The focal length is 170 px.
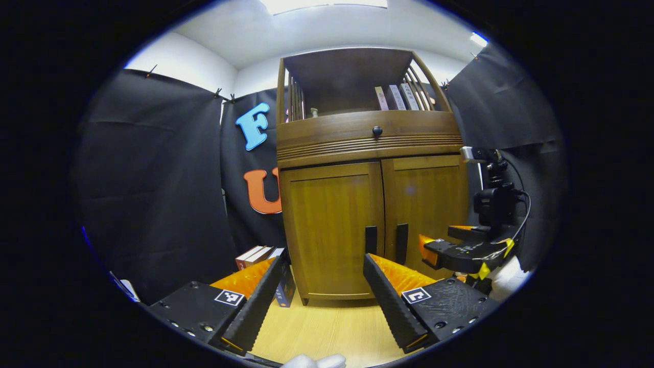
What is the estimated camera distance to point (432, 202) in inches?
14.26

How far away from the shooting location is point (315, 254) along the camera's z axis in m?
0.421

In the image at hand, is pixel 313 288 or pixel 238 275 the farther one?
pixel 313 288

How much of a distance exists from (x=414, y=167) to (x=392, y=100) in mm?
428

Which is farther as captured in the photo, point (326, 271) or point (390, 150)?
point (326, 271)

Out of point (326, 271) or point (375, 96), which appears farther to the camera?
point (375, 96)

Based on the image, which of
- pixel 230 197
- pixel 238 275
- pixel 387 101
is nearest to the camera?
pixel 238 275

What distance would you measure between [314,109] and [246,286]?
2.668 ft

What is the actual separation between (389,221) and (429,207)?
12.0cm

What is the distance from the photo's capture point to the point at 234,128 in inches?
36.53

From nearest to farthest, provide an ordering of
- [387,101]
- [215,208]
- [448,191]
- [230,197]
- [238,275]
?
[238,275]
[448,191]
[387,101]
[215,208]
[230,197]

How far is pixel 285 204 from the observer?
42.5cm

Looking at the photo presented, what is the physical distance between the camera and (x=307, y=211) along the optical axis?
1.369 feet

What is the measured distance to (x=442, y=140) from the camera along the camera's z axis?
0.345m

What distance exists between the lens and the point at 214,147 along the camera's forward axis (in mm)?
826

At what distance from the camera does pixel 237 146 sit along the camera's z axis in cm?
91.9

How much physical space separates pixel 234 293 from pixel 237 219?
99.2 centimetres

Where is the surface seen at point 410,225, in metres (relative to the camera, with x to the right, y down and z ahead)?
(0.222, 0.115, 0.373)

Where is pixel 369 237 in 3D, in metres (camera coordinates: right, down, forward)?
(0.108, 0.141, 0.368)

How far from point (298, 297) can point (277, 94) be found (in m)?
0.873

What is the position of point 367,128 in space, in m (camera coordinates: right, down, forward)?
(0.109, -0.169, 0.384)

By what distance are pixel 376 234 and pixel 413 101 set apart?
623 mm

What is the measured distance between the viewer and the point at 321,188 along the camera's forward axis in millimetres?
410
